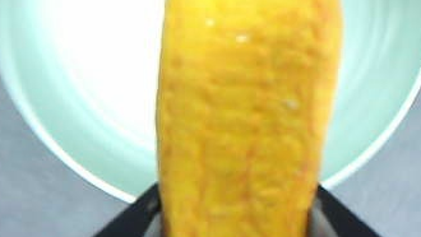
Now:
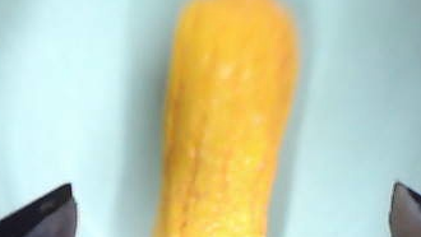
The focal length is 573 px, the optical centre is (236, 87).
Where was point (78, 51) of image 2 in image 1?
out of view
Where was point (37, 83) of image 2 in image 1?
out of view
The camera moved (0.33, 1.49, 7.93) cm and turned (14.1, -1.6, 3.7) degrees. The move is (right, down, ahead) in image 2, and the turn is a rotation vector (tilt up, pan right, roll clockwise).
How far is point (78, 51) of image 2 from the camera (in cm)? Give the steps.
In image 1: out of view, so can't triangulate
Depth ≈ 19.3 cm
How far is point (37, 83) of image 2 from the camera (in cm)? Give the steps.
In image 1: out of view, so can't triangulate
Depth ≈ 19.1 cm
